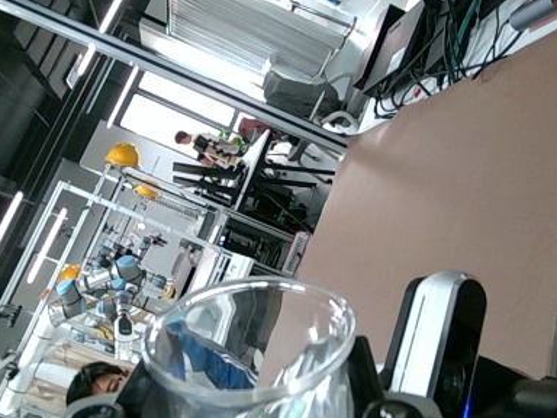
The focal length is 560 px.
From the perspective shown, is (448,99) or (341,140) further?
(341,140)

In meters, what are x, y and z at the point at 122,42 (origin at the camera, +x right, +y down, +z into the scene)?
(-0.392, -0.418, 1.392)

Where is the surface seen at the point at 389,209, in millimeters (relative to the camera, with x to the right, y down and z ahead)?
(195, 0, 987)

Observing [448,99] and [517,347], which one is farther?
[448,99]

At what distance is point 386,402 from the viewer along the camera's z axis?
0.121 m

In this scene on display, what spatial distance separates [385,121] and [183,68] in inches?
21.30

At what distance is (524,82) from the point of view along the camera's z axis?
0.696 m

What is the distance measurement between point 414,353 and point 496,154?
51.6 cm

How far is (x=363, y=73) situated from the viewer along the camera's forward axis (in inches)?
54.69

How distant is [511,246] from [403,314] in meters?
0.380

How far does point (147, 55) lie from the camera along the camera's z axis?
139.9 centimetres

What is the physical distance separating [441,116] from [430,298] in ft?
2.378

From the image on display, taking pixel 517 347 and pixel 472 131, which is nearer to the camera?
pixel 517 347

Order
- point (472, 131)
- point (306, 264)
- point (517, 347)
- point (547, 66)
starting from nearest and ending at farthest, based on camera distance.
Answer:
1. point (517, 347)
2. point (547, 66)
3. point (472, 131)
4. point (306, 264)

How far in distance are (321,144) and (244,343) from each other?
1.348 metres

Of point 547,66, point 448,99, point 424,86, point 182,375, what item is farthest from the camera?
point 424,86

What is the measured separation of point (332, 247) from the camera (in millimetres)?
1235

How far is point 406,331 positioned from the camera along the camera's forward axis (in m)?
0.255

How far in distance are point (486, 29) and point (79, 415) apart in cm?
93.5

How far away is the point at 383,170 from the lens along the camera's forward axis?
43.55 inches

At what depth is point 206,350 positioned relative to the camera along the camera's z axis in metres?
0.163

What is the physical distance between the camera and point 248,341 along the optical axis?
17.0cm

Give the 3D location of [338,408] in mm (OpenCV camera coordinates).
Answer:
(15, 48, 141)
